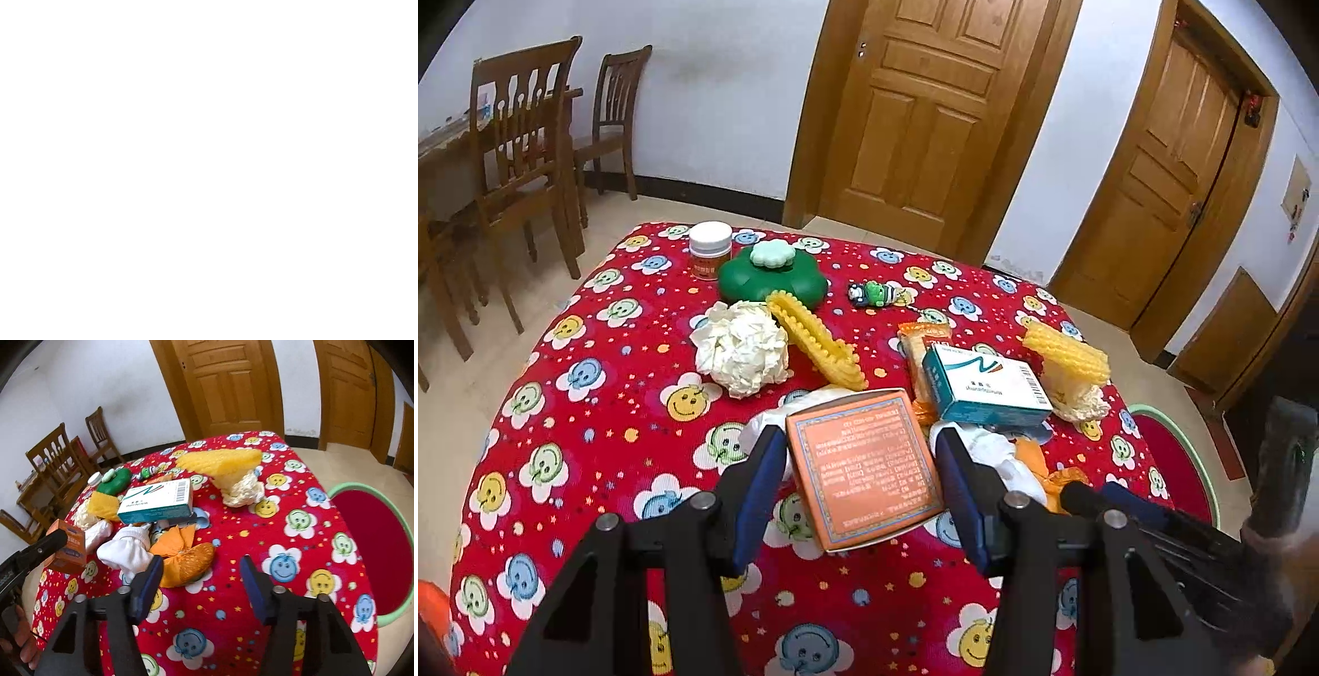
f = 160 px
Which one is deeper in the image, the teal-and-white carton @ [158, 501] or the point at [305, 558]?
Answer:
The teal-and-white carton @ [158, 501]
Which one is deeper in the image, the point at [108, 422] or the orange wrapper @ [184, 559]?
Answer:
The point at [108, 422]
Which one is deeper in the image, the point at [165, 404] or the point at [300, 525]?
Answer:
The point at [165, 404]
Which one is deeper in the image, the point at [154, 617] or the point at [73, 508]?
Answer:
The point at [73, 508]
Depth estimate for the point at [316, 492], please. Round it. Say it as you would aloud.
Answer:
Seventeen centimetres
